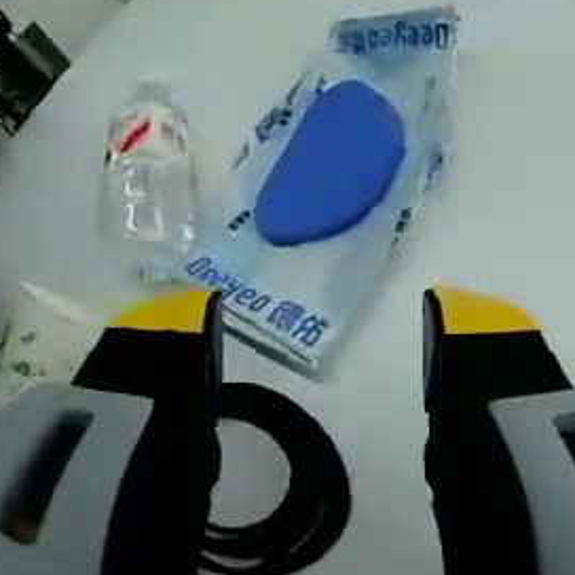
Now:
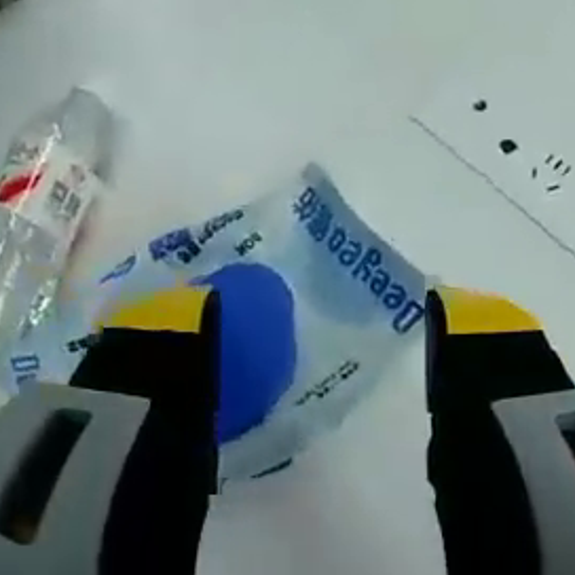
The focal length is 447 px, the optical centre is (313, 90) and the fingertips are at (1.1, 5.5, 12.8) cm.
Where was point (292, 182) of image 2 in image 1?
[326, 45]
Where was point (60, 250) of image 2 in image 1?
[185, 178]
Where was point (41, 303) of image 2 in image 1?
[188, 221]
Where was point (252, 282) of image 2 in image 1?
[339, 94]
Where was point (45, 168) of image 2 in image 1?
[149, 118]
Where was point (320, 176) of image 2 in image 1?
[340, 22]
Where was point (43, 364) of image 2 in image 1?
[215, 259]
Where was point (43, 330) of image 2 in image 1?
[201, 237]
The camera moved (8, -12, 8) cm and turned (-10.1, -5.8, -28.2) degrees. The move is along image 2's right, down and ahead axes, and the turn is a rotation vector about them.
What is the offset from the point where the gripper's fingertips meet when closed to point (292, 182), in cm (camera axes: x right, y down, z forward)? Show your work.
In image 1: (326, 45)
Lens distortion: small
Without the rotation = (326, 45) rotated by (10.1, 5.8, 28.2) degrees = (411, -11)
Disparity in y = -11 − 182 = -193 px
Pixels from centre = -11 − 90 = -101 px
Depth = (focal length × move down − pixels from centre × move ahead) ÷ disparity = (447 × (-12) − (-101) × 8) ÷ (-193) = (-5364 − (-808)) ÷ (-193) = -4556 ÷ (-193) = 23.6 cm
Right of the camera = (x − centre x) × depth ÷ focal length = (292 − 313) × 23.6 ÷ 447 = -1.1 cm
Down from the camera = (y − centre y) × depth ÷ focal length = (182 − 90) × 23.6 ÷ 447 = 4.9 cm
From the fingertips = (right, down, depth) − fingertips = (-1.1, 4.9, 23.6) − (1.1, 5.5, 12.8) = (-2.2, -0.6, 10.8) cm
Between the fingers? no
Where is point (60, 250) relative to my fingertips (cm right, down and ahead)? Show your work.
In image 1: (185, 178)
Lens distortion: too large to triangulate
Depth ≈ 20.8 cm
Right of the camera ≈ -14.1 cm
Down from the camera ≈ 8.9 cm
From the fingertips = (right, down, depth) − fingertips = (-14.1, 8.9, 20.8) − (1.1, 5.5, 12.8) = (-15.2, 3.4, 8.0) cm
Between the fingers? no
